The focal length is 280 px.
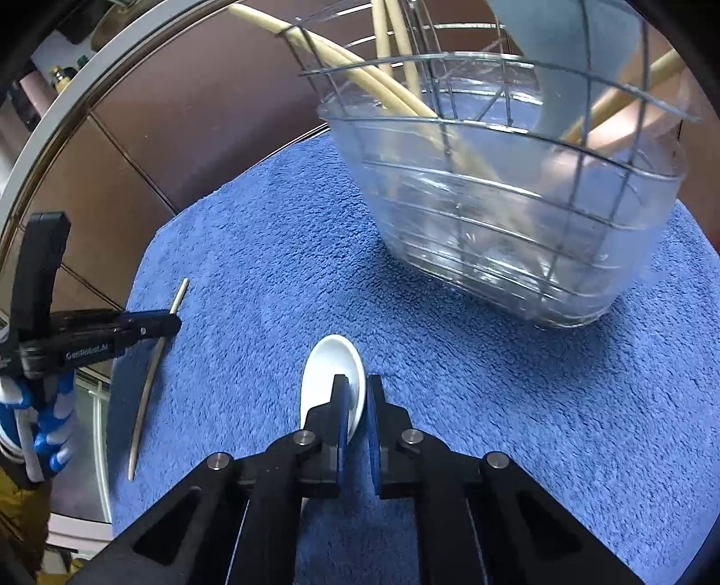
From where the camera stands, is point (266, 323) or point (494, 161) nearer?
point (494, 161)

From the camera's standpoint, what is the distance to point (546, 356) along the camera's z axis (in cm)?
10.6

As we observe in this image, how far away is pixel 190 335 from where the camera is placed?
0.19 m

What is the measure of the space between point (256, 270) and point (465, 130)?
0.18 meters

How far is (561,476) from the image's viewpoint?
78 mm

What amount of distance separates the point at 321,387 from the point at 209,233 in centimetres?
22.8

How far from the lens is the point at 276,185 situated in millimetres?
260

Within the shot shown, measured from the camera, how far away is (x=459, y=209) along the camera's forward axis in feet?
0.30

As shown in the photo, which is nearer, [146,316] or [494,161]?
[494,161]

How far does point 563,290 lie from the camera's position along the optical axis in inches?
3.55

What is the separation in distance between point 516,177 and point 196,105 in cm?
46.5

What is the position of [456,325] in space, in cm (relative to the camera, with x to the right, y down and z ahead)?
(4.9, 0.6, 13.0)

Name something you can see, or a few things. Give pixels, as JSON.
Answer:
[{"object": "clear plastic liner", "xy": [517, 216]}, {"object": "white ceramic spoon", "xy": [332, 374]}]

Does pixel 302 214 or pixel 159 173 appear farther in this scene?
pixel 159 173

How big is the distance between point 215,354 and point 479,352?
16.5 cm

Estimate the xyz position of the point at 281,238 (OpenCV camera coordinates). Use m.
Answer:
(-0.061, -0.060, 0.212)

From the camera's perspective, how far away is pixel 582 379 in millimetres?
94

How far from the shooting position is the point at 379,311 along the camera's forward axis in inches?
5.86
